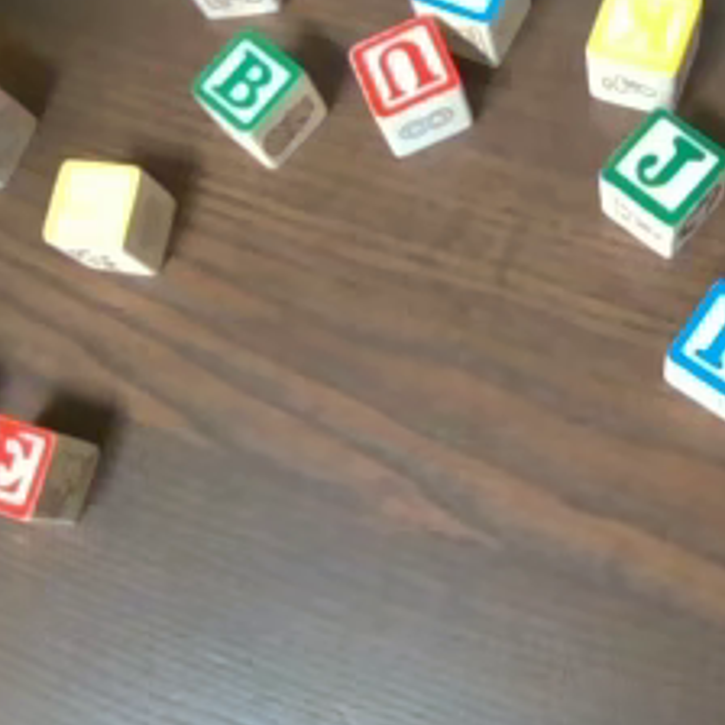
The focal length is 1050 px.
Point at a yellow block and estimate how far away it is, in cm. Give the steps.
Position in the image: (645, 30)
Endpoints: (595, 32), (686, 55)
Size in the image = sqrt((686 - 595)**2 + (55 - 32)**2) = 94 px
Physical size ~ 3.0 cm
Depth = focal length * physical size / size in the image = 1050 * 3.0 / 94 = 33.5 cm
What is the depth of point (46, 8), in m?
0.412
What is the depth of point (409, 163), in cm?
37.1
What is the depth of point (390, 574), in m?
0.343
